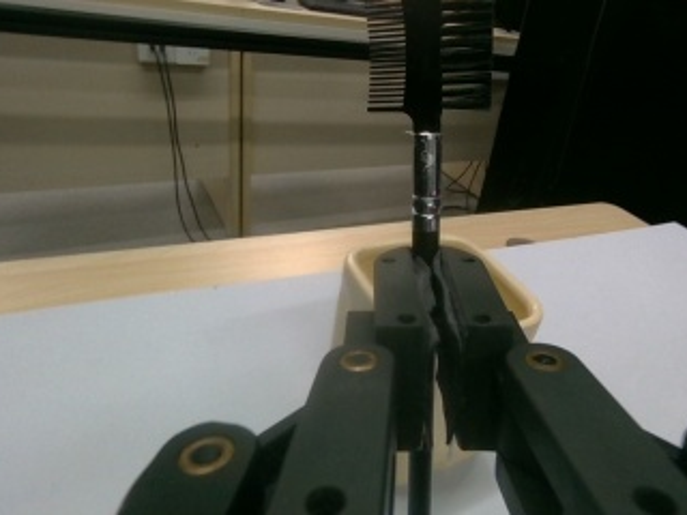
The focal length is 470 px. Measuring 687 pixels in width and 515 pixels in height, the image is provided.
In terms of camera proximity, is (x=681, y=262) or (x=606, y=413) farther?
(x=681, y=262)

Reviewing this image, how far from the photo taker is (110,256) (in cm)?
42.7

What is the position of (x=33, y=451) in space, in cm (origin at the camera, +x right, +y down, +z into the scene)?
(-15.7, 9.9, 24.8)

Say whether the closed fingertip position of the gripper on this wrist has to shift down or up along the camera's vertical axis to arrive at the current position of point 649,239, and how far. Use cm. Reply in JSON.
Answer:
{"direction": "up", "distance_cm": 3.0}

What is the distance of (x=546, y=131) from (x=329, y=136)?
0.693 meters

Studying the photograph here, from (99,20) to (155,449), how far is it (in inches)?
32.63

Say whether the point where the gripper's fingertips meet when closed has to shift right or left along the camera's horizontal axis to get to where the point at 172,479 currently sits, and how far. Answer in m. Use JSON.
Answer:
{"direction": "left", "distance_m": 0.038}

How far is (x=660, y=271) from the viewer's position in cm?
47.9

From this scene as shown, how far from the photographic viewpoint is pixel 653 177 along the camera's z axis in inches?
44.47

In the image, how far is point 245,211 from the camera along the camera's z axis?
1593mm

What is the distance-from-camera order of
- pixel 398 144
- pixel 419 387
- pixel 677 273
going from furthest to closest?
pixel 398 144 → pixel 677 273 → pixel 419 387

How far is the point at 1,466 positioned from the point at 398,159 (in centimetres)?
162.4

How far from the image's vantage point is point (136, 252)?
43.8 centimetres

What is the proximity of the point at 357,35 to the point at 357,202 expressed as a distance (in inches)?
33.40

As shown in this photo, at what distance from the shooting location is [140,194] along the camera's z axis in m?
1.693

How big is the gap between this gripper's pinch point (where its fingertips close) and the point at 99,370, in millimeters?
255

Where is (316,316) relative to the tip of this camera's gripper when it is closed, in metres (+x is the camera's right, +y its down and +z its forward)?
(-0.038, 0.037, 0.245)

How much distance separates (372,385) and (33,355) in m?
0.306

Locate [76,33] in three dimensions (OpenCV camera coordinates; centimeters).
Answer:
(-45.3, -38.3, 82.8)

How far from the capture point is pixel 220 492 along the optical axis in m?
0.052

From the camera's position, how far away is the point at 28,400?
0.273 meters

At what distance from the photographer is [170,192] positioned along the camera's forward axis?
173.1cm

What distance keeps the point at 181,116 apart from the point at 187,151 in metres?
0.101

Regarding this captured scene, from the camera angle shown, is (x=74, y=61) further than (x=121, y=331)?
Yes

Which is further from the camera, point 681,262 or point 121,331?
point 681,262

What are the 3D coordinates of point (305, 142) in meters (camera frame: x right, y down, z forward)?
(-0.120, -0.378, 1.548)

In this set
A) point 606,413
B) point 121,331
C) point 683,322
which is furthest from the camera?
point 683,322
